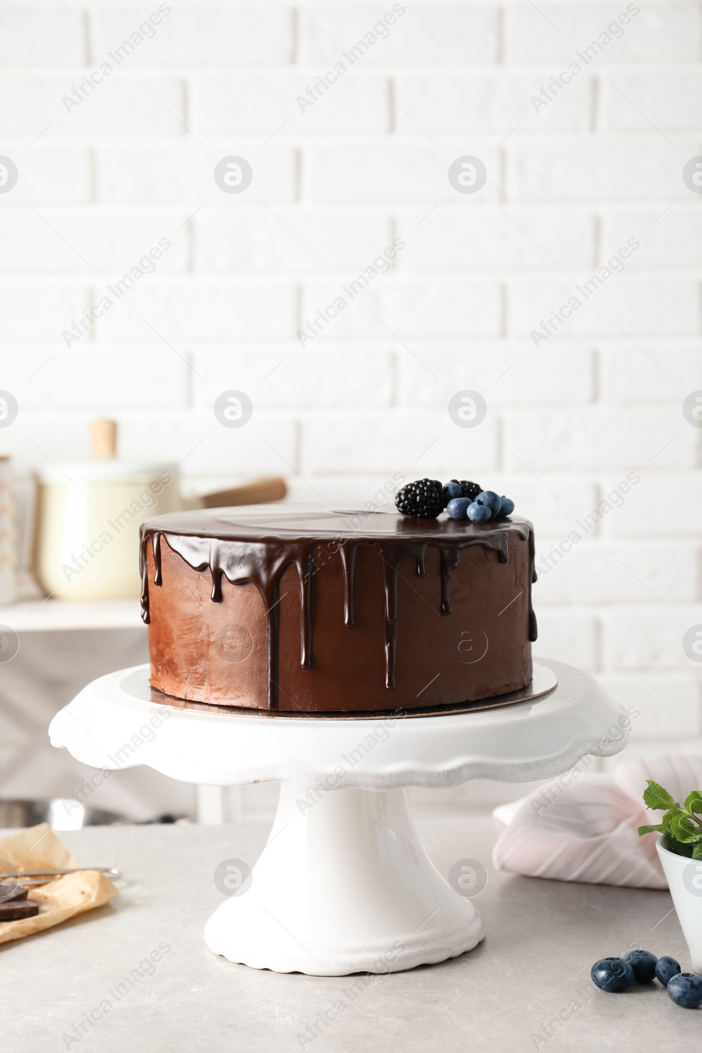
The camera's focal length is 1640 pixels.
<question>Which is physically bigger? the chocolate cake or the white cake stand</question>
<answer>The white cake stand</answer>
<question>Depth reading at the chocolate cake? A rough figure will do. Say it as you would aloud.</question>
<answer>Eight hundred twenty-three millimetres</answer>
